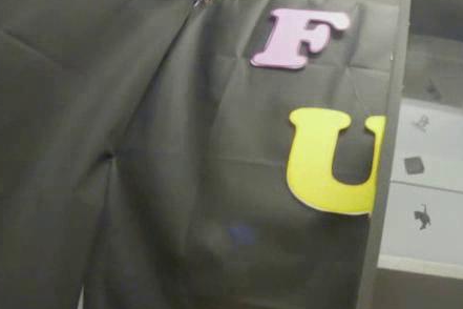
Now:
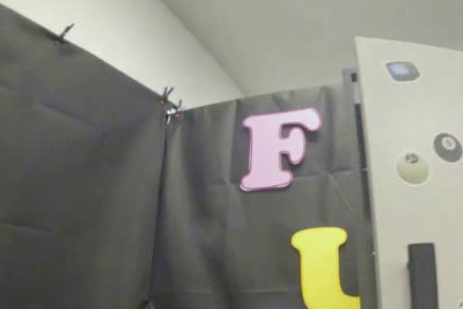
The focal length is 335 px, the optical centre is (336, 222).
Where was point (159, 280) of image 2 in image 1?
[132, 138]
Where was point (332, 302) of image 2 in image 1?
[318, 185]
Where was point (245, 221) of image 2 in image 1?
[245, 91]
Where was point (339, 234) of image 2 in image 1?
[343, 119]
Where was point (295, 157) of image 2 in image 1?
[315, 47]
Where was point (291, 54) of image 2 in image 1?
out of view
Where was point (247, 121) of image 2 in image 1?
[276, 11]
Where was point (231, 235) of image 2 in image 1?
[226, 101]
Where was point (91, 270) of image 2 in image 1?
[67, 104]
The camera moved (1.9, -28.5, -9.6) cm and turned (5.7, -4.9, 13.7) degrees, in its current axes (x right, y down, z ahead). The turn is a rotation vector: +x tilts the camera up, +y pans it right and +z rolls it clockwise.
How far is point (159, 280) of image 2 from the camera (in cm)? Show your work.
In image 1: (132, 138)
Lens distortion: too large to triangulate
Estimated depth ≈ 104.2 cm
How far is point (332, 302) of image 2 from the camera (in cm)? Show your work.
In image 1: (318, 185)
Lens distortion: too large to triangulate
Estimated depth ≈ 95.3 cm
